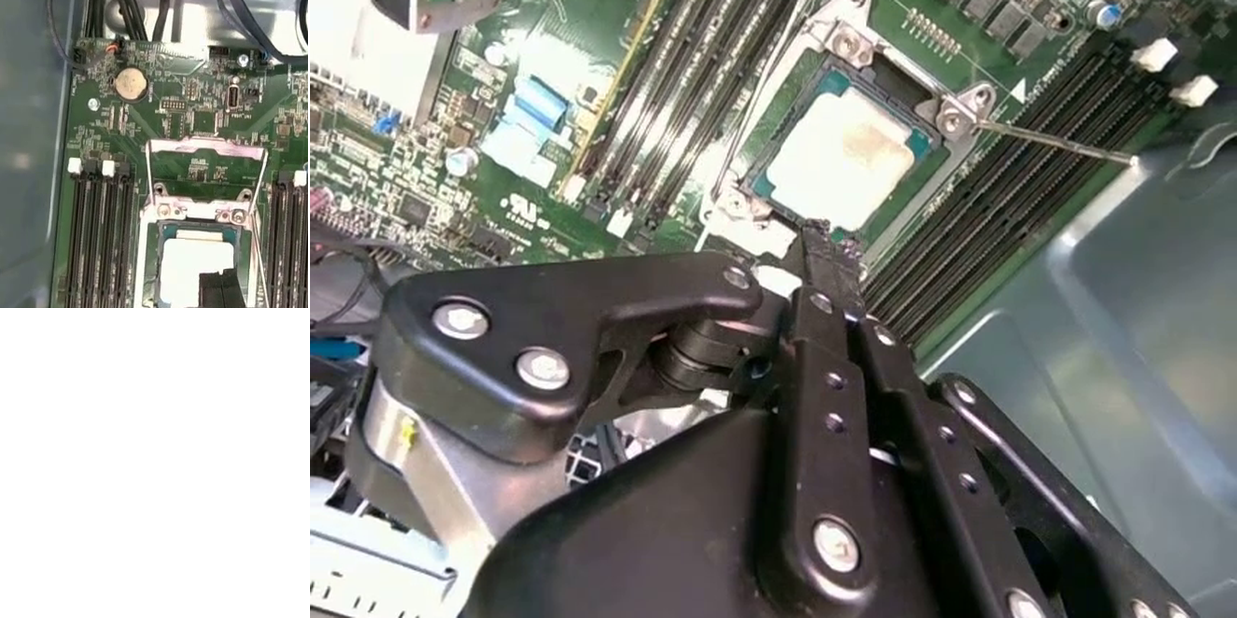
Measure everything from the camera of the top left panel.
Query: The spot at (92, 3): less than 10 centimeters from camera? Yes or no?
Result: no
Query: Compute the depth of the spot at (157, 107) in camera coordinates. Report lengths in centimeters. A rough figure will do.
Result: 24
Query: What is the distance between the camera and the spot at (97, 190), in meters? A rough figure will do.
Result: 0.24
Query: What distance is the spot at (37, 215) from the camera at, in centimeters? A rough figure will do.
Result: 22
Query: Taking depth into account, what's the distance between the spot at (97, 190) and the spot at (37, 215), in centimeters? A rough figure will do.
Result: 4
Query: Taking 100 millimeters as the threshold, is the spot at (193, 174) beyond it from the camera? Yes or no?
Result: yes
